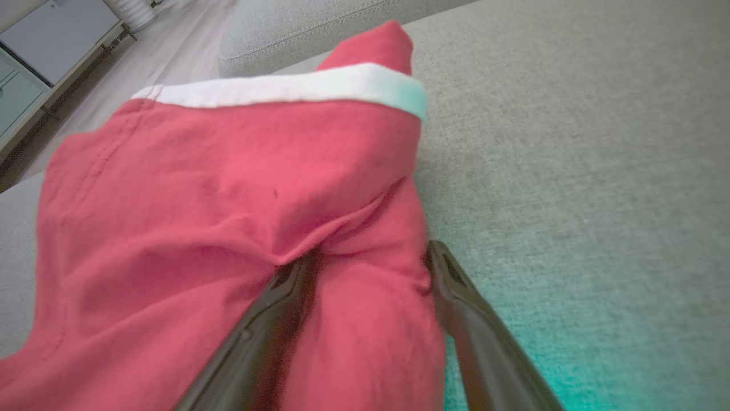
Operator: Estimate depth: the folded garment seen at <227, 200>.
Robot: 0.096 metres from the camera.
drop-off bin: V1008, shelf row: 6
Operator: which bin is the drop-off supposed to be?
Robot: bin V1008
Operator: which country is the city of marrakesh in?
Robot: marrakesh is in morocco.
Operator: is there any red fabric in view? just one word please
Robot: yes
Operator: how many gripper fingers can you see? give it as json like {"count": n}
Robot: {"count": 2}
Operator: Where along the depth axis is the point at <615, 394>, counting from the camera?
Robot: Estimated at 0.071 metres.
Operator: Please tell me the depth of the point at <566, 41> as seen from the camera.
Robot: It's roughly 0.147 metres from the lens.
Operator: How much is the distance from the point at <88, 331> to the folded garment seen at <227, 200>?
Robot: About 0.058 metres.
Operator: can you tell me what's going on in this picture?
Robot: a gripper with two dark fingers is pinching a red piece of fabric with a white band, on a light grey upholstered surface.
